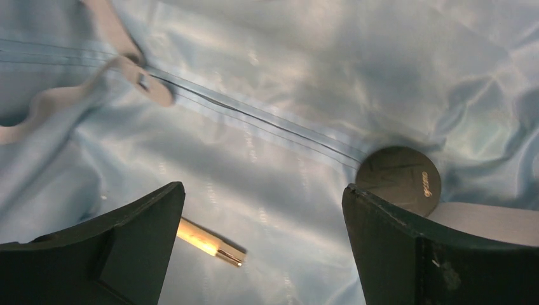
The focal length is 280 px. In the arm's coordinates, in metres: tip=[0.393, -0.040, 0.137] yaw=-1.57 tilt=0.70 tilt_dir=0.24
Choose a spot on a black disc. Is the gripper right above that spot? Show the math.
Black disc: at (397, 174)
Where the gripper would land: (286, 151)
Error right in the image ~ 0.091 m
Error up in the image ~ -0.009 m
Image right, in the arm's axes = (cos(yaw), sin(yaw)) = (cos(-1.57), sin(-1.57)) = (0.001, -1.000)
Image up, in the arm's axes = (-sin(yaw), cos(yaw)) = (1.000, 0.001)
Move = error right * image right + error up * image up = 0.091 * (0.001, -1.000) + (-0.009) * (1.000, 0.001) = (-0.009, -0.091) m
New position = tip + move = (0.393, -0.040) + (-0.009, -0.091) = (0.384, -0.131) m
Distance to move = sqrt((-0.009)**2 + (-0.091)**2) = 0.091 m
Lined up (within 0.02 m)? 0.091 >= 0.02, so no
